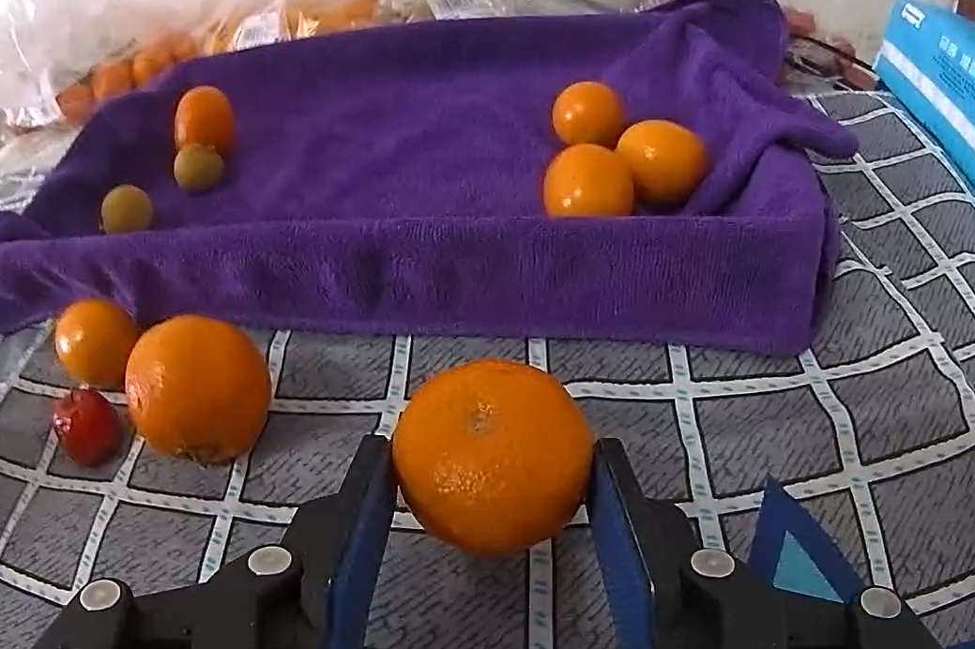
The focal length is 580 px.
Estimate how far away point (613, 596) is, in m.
0.085
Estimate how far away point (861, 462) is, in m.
0.126
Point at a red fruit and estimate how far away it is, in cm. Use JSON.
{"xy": [87, 425], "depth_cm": 14.6}
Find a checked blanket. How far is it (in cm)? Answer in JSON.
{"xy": [904, 381], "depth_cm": 13.7}
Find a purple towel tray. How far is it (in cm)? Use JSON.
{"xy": [388, 259], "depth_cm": 16.7}
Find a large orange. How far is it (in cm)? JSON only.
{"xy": [493, 418], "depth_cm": 10.7}
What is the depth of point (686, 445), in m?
0.145
